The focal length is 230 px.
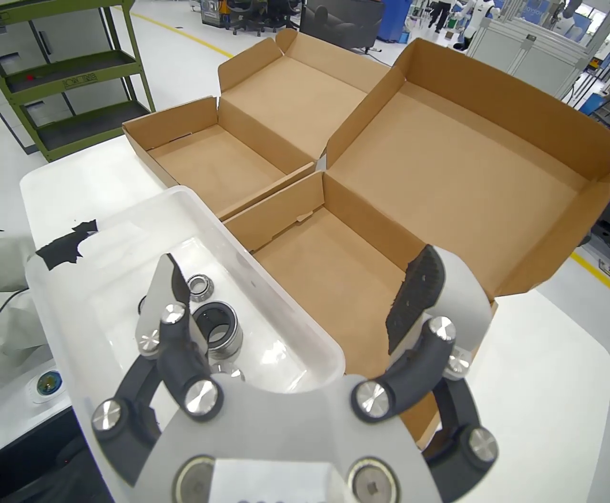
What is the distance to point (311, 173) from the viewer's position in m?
0.379

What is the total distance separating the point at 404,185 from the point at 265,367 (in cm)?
31.6

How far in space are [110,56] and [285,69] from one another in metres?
1.351

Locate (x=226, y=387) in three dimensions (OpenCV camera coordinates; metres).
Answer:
(-0.019, 0.040, 0.060)

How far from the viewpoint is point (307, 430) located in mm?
52

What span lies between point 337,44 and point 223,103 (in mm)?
3183

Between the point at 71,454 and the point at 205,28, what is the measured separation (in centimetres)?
425.9

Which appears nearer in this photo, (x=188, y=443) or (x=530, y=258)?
(x=188, y=443)

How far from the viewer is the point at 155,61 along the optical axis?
84.11 inches

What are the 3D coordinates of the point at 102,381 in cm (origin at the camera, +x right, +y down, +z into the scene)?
(-22.7, 16.4, 24.8)

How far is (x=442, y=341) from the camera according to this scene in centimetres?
7.1

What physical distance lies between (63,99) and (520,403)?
2203 millimetres

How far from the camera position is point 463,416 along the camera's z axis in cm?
6.7

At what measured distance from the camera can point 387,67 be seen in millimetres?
439

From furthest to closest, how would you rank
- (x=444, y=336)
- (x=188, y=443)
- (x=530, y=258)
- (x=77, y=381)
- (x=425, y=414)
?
(x=530, y=258)
(x=425, y=414)
(x=77, y=381)
(x=444, y=336)
(x=188, y=443)

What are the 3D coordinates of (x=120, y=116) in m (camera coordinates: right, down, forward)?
(-1.101, -0.776, 1.358)

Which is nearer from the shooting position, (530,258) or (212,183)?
(530,258)

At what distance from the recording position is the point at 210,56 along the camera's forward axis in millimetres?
2312

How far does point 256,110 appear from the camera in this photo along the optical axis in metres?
0.477

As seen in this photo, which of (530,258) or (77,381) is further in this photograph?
(530,258)

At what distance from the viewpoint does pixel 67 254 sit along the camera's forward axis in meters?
0.248

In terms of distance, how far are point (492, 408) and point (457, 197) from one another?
27.8 centimetres

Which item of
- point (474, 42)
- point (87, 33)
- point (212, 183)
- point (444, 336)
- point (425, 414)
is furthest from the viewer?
point (474, 42)
